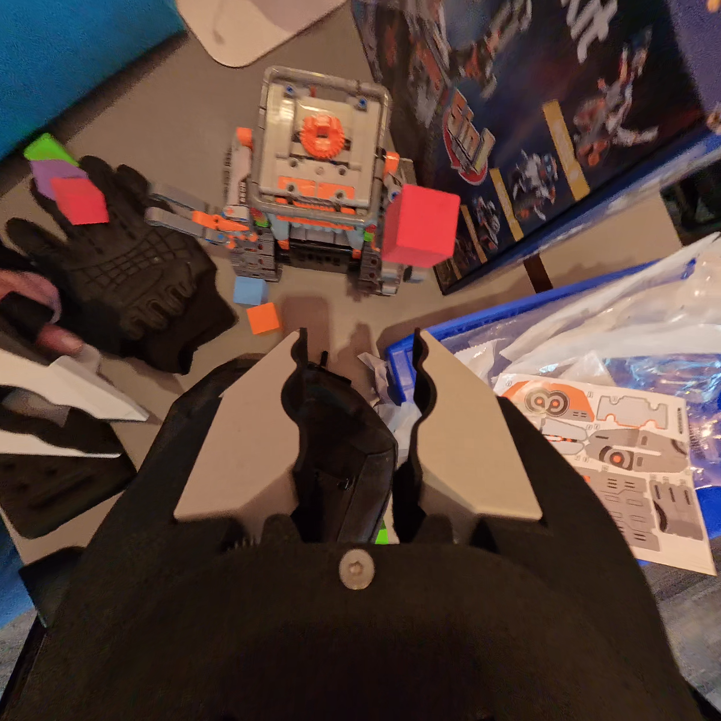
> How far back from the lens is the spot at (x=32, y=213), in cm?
29.4
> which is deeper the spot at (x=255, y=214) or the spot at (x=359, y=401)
spot at (x=359, y=401)
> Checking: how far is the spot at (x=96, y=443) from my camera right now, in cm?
21.9
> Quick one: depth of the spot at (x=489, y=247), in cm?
22.1
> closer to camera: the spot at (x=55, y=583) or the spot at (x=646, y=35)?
spot at (x=646, y=35)
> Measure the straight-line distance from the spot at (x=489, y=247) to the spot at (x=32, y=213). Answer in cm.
42.3
